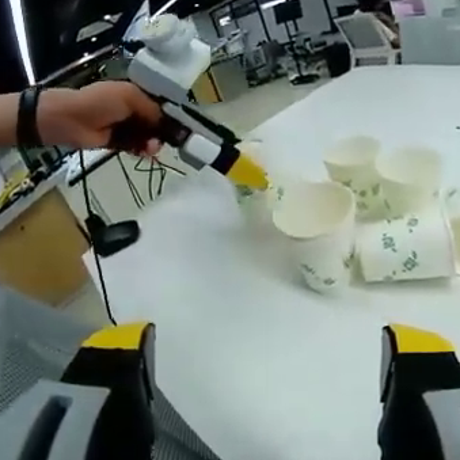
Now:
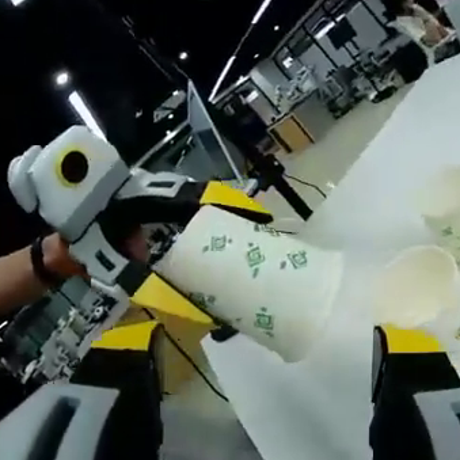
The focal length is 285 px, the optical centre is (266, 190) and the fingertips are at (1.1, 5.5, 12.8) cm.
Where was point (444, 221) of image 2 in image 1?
[345, 172]
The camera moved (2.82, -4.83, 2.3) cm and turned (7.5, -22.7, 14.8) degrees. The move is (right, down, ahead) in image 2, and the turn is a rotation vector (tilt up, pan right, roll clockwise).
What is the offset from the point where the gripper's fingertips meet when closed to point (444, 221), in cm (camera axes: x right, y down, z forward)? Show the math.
Match in image 1: (345, 172)
Lens distortion: too large to triangulate
Estimated depth ≈ 22.7 cm
Right of the camera ≈ 16.6 cm
Down from the camera ≈ 2.9 cm
Offset = (right, down, depth) − fingertips = (16.6, 2.9, 22.7) − (1.1, 5.5, 12.8) = (15.5, -2.6, 9.9) cm
Is that point where the fingertips would close? no
